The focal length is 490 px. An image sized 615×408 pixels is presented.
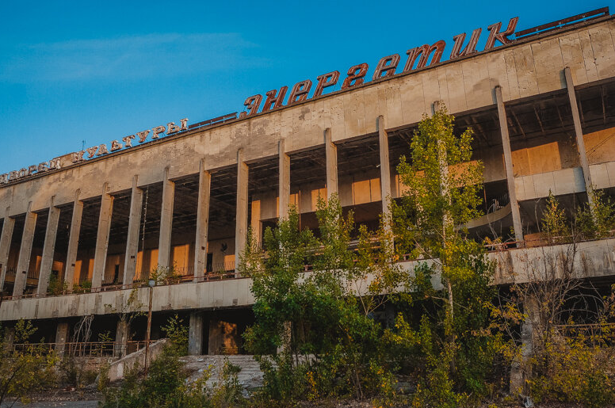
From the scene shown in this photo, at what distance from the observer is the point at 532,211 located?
2723 cm

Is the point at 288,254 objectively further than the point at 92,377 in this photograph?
No

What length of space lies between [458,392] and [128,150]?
30.9 m

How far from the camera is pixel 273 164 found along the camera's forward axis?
32.9 meters

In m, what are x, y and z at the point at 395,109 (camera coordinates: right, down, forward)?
(5.04, -5.38, 27.80)

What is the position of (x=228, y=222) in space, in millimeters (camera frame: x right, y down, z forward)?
(-7116, 1618, 44699)

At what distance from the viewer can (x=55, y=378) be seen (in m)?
22.9

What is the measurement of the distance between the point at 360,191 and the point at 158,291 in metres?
14.7

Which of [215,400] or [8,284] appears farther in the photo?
[8,284]

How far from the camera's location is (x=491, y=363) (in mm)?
13605

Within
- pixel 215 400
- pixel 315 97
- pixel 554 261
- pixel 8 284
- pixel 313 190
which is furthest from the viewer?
pixel 8 284

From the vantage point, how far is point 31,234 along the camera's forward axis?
4178 cm

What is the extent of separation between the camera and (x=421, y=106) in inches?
1066

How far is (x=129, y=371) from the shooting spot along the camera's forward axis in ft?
60.8

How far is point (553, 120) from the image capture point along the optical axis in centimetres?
2840

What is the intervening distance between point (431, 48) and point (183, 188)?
2055cm

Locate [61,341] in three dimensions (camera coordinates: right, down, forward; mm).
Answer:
(-17290, 9608, 35259)

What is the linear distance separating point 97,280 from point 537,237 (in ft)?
94.7

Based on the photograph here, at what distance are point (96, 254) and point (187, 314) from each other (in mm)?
9235

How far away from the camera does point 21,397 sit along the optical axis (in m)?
10.8

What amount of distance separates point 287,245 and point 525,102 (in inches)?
673

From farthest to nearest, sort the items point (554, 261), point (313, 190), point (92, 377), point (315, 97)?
1. point (313, 190)
2. point (315, 97)
3. point (92, 377)
4. point (554, 261)

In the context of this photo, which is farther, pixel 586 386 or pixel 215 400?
pixel 215 400
